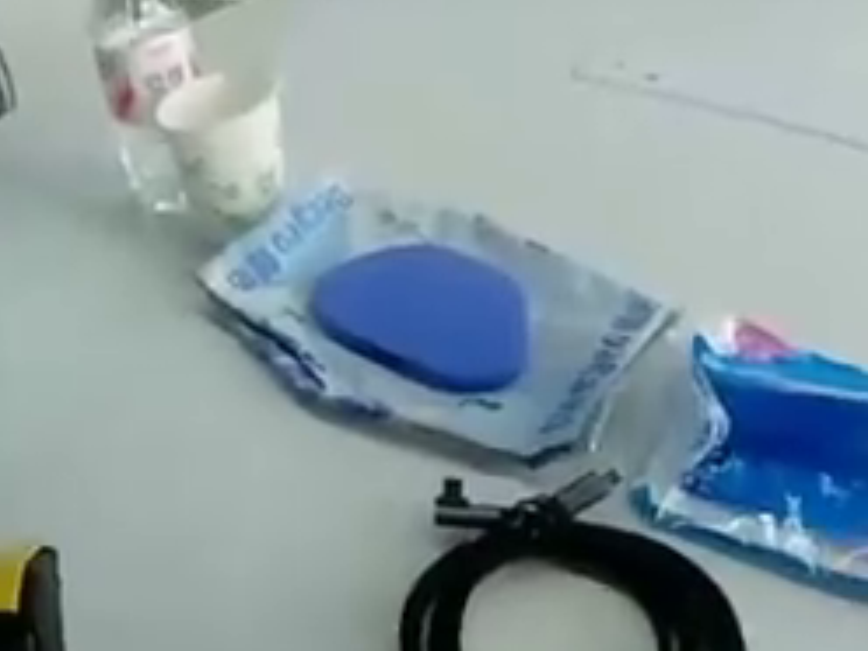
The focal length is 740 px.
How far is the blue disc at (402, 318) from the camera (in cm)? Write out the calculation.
True size: about 9.9 cm
Edges: (313, 318), (526, 318)
Size in the image = 526 - 313 = 213 px
Distance = focal length * true size / size in the image = 740 * 9.9 / 213 = 34.4 cm
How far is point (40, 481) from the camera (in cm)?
26.8
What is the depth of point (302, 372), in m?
0.315
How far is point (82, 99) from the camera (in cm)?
60.5
